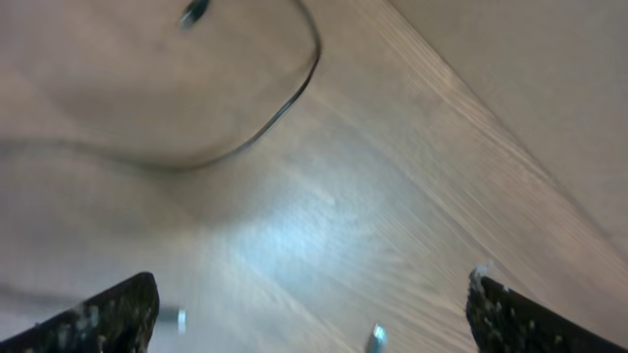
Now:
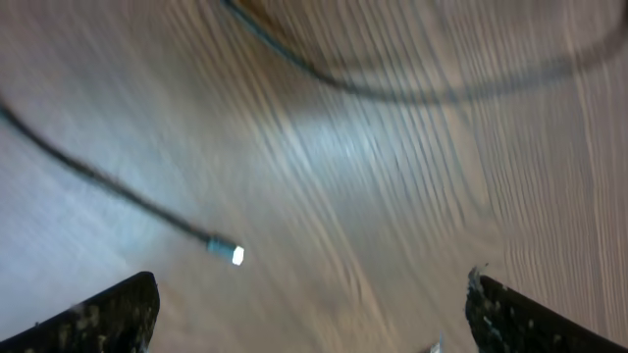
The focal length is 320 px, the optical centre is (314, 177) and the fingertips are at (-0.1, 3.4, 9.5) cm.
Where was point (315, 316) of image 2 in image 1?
[263, 341]
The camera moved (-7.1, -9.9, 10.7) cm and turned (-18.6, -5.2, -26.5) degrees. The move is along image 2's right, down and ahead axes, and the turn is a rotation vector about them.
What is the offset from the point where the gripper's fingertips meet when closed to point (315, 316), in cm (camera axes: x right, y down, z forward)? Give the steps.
Match in image 1: (263, 341)
Lens distortion: small
Without the rotation = (263, 341) rotated by (18.6, 5.2, 26.5) degrees = (257, 198)
Disparity in y = 198 - 316 = -118 px
Pixels from centre = 198 - 177 = 21 px
Depth = (focal length · move down - pixels from centre · move ahead) / disparity = (320 · (-9.9) - 21 · 10.7) / (-118) = (-3168 - 224.7) / (-118) = -3392.7 / (-118) = 28.8 cm
Right of the camera = (x - centre x) · depth / focal length = (315 - 314) · 28.8 / 320 = 0.1 cm
Down from the camera = (y - centre y) · depth / focal length = (316 - 177) · 28.8 / 320 = 12.5 cm
Offset = (right, down, depth) - fingertips = (0.1, 12.5, 28.8) - (-0.1, 3.4, 9.5) = (0.2, 9.1, 19.3) cm
Is that point where the fingertips would close? no
